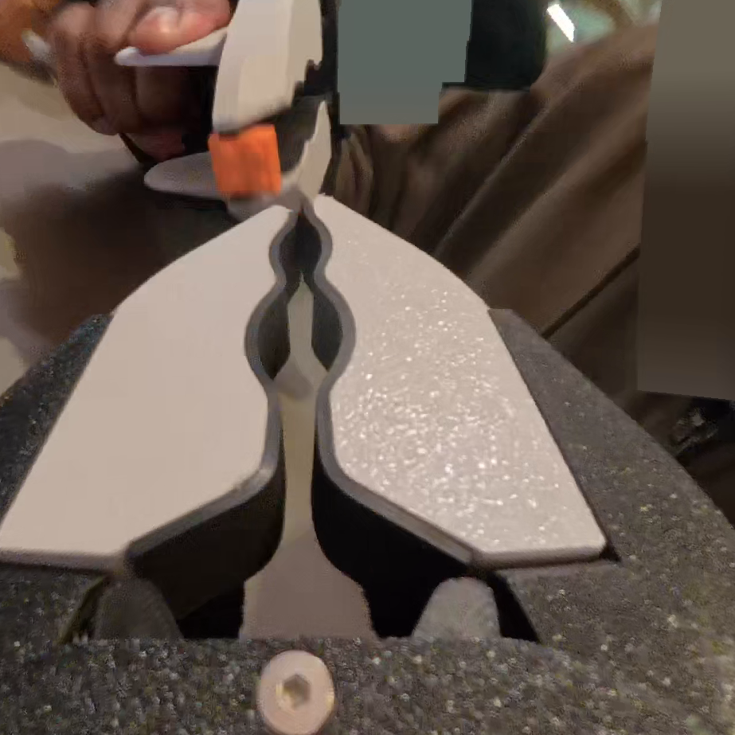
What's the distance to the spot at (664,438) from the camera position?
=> 29 cm
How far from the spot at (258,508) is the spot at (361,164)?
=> 42 cm
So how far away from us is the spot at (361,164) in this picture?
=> 46 cm
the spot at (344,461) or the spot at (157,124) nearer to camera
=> the spot at (344,461)
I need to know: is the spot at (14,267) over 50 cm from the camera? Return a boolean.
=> false
